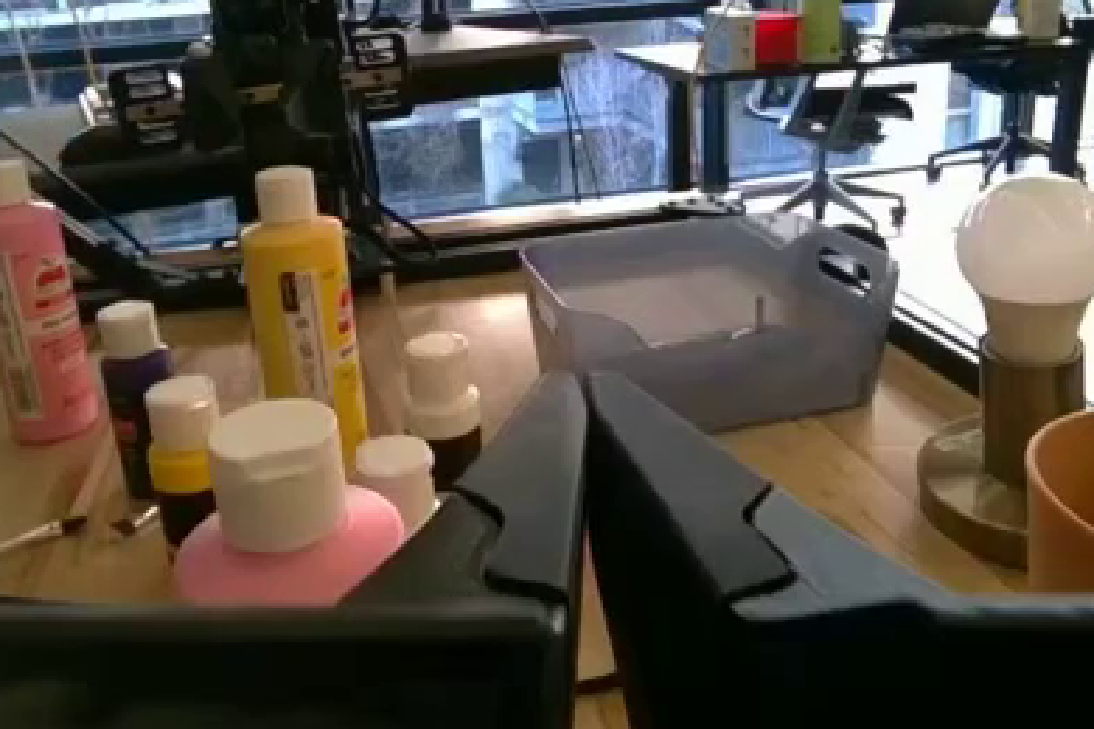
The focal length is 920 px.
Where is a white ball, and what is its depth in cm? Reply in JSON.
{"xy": [1036, 231], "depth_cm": 35.6}
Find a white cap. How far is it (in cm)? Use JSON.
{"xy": [276, 441], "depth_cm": 18.5}
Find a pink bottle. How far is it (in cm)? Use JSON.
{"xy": [26, 304], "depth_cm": 51.6}
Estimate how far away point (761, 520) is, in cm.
7.0
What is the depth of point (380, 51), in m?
0.587
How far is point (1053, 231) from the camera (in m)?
0.355
